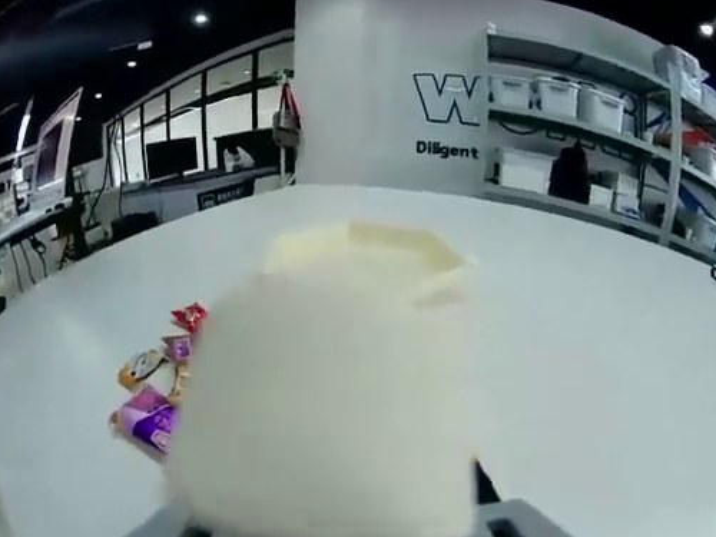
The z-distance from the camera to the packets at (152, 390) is 0.147 m.
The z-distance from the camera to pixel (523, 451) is 0.128 m.
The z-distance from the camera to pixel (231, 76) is 3.203 m.
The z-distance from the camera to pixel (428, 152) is 2.496 m.
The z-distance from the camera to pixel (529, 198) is 1.811 m.
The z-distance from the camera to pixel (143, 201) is 2.039 m.
